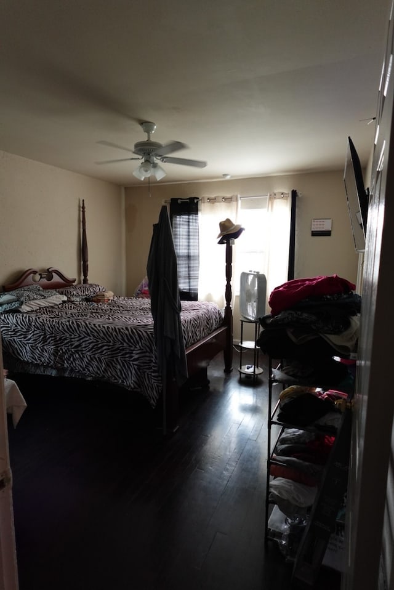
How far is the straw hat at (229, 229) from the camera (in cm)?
379.9
